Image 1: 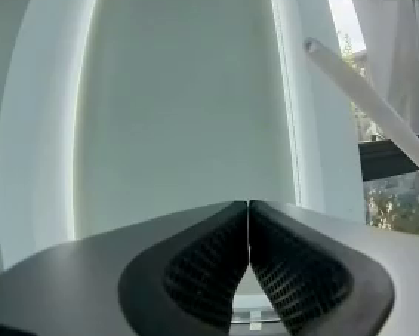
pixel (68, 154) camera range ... 86.7 centimetres
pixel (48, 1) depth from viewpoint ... 72.1 centimetres
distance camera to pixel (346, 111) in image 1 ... 47.4 centimetres
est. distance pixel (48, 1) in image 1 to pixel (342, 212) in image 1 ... 135.3 centimetres
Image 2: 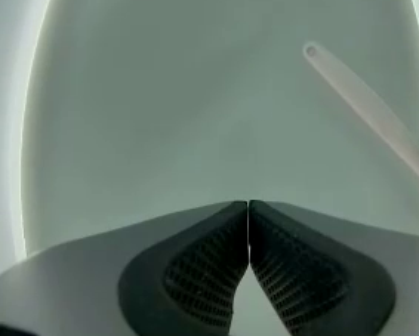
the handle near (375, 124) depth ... 28.0 centimetres
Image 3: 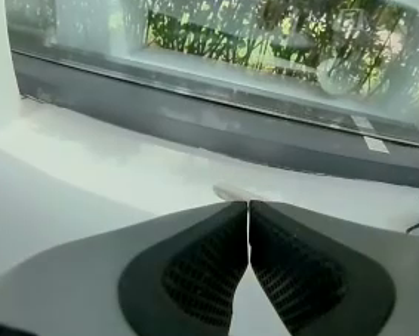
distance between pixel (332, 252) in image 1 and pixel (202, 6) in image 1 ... 92.0 centimetres
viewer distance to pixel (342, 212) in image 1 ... 49.8 centimetres
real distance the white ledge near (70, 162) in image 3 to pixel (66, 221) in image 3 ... 10.0 centimetres
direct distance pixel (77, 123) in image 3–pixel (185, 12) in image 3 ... 34.4 centimetres
